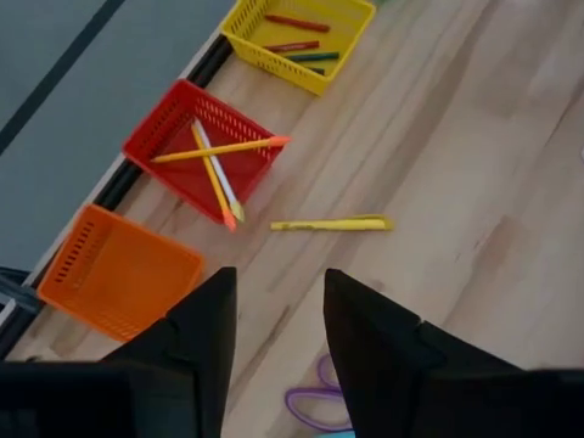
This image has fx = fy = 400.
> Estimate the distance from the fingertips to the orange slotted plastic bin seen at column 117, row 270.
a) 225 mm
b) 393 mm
b
